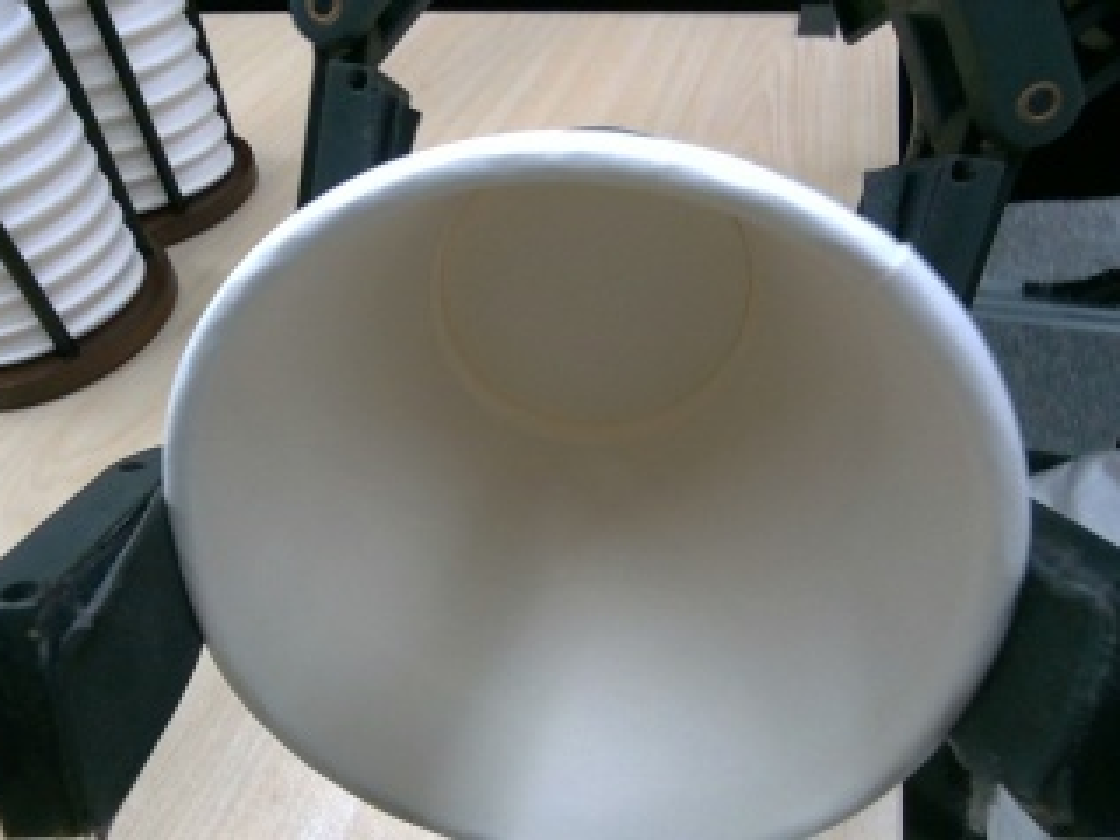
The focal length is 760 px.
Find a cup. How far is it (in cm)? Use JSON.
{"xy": [600, 488], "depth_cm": 11.4}
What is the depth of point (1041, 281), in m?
1.21
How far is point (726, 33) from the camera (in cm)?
44.2
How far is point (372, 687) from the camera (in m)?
0.09
